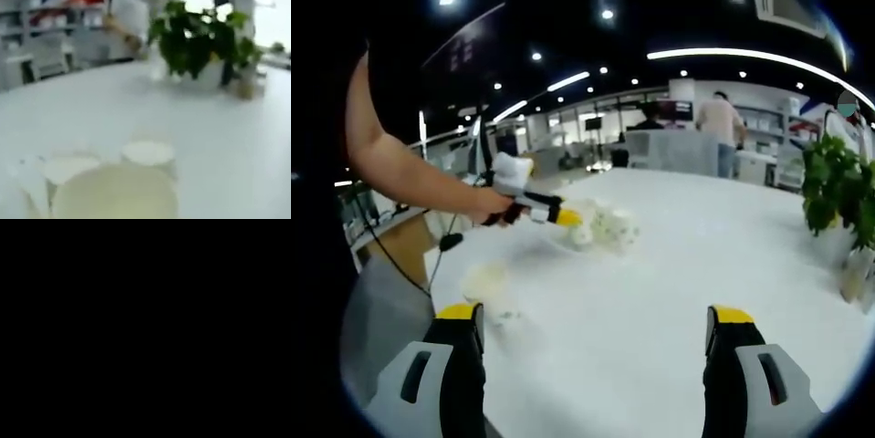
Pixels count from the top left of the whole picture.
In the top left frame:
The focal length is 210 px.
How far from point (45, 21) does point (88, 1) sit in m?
1.490

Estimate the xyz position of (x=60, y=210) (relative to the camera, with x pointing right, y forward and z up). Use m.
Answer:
(-0.039, 0.087, -0.048)

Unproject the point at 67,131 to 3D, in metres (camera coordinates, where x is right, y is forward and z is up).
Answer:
(-0.155, 0.406, -0.042)

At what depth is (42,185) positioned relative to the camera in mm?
248

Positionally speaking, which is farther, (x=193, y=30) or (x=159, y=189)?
(x=193, y=30)

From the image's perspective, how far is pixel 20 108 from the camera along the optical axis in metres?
0.534

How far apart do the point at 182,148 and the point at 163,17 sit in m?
0.440

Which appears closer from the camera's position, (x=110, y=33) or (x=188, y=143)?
(x=188, y=143)

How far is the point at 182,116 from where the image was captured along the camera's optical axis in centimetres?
48.2

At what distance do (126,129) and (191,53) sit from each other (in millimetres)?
314

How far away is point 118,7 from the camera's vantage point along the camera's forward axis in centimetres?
132.9

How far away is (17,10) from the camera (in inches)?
154.71

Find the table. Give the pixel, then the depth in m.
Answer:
[270, 148], 0.356 m

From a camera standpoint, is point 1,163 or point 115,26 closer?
point 1,163

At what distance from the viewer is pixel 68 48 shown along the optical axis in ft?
8.937

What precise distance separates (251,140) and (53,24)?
17.912 ft

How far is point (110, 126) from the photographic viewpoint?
1.422 ft

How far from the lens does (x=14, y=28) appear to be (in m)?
3.962
